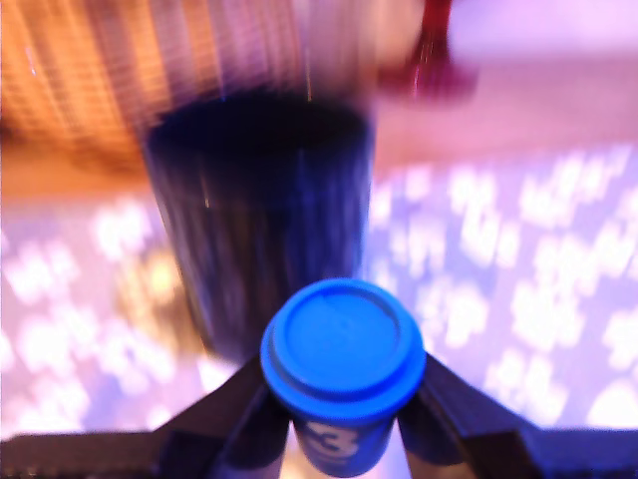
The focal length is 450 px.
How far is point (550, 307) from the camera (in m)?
0.22
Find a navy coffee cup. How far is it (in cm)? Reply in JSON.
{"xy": [344, 354], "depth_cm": 8.9}
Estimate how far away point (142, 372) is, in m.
0.19
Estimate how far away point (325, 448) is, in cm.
9.7
